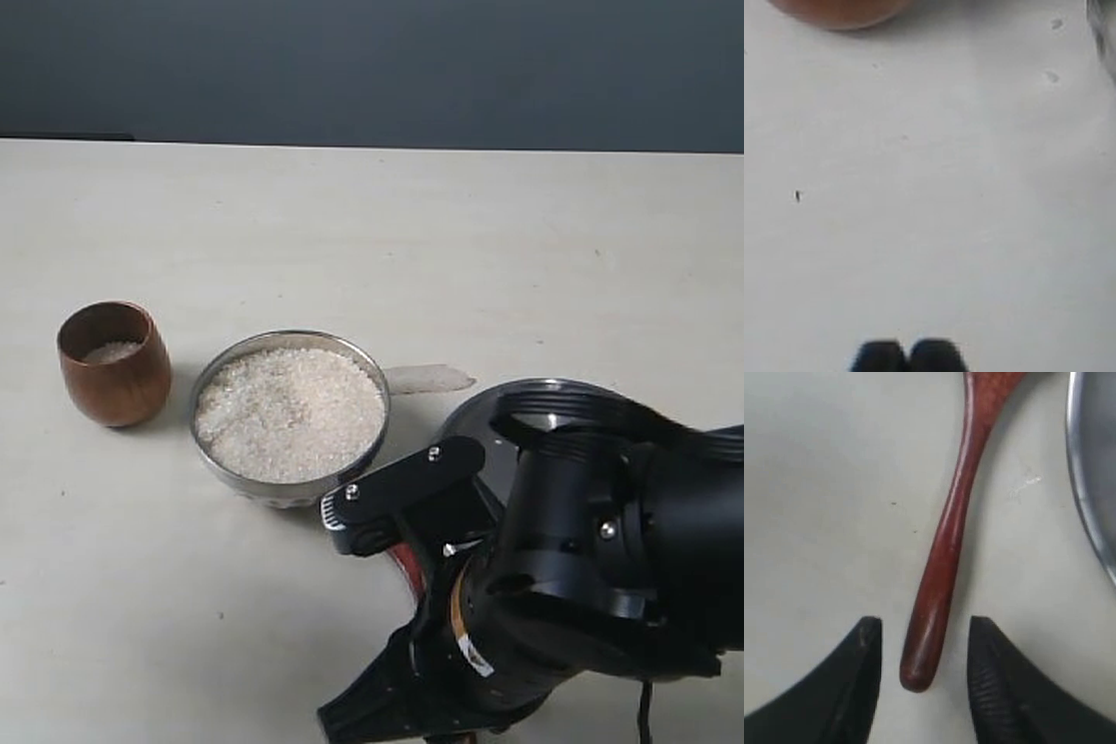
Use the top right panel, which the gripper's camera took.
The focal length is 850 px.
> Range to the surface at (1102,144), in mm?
310 millimeters
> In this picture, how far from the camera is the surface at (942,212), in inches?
11.4 inches
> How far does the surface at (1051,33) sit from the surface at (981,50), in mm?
28 millimeters
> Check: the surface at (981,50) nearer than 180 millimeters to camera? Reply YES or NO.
NO
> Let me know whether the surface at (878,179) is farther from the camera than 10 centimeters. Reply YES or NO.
YES
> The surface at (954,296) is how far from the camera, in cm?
28.3 centimeters
